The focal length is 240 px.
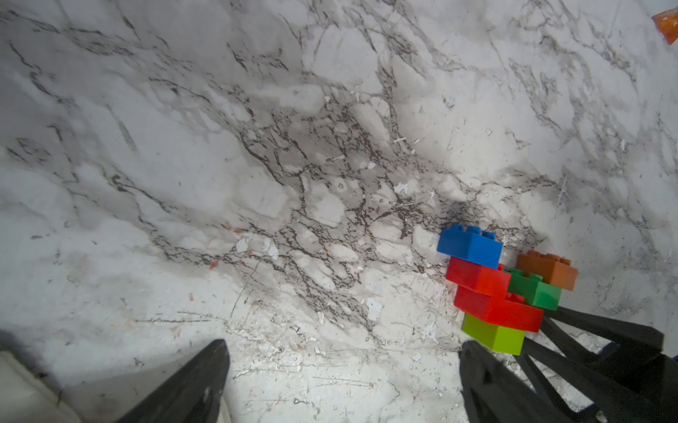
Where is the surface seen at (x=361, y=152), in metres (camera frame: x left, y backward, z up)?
(-0.014, -0.174, 0.044)

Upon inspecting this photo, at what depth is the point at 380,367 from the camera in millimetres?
187

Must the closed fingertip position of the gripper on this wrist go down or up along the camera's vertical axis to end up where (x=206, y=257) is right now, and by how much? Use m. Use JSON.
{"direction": "up", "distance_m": 0.026}

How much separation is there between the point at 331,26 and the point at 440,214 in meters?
0.15

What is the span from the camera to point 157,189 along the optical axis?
0.14 metres

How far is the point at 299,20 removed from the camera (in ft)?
0.51

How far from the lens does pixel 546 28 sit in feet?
0.73

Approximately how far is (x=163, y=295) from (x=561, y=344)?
30.3cm

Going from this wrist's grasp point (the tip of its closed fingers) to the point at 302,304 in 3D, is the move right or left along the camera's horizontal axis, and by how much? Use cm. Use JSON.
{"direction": "left", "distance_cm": 2.8}

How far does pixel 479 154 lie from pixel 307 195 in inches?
6.09

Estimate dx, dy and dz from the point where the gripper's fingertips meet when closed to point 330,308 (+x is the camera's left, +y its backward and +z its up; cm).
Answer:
(0.8, -7.7, -1.3)

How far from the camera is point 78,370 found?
0.13 meters

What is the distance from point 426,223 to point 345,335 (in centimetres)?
10.3

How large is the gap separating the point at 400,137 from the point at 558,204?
189 mm

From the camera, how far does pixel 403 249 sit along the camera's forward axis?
7.41 inches

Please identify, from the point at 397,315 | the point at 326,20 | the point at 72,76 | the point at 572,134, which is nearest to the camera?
the point at 72,76

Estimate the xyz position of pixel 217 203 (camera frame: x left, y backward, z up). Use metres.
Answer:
(0.077, -0.147, 0.007)

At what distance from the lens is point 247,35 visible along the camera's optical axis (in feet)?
0.48

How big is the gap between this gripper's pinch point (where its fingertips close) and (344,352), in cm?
9.4

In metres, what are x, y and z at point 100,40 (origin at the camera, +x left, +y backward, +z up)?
(0.128, -0.126, 0.088)

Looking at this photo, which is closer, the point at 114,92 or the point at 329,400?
the point at 114,92

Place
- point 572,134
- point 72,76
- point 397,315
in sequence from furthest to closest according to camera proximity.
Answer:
point 572,134 > point 397,315 > point 72,76

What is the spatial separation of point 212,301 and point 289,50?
0.522 ft

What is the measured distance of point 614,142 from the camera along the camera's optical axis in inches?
10.40

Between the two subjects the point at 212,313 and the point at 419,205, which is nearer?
the point at 212,313

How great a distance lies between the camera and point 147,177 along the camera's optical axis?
5.33 inches

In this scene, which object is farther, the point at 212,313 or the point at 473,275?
the point at 473,275
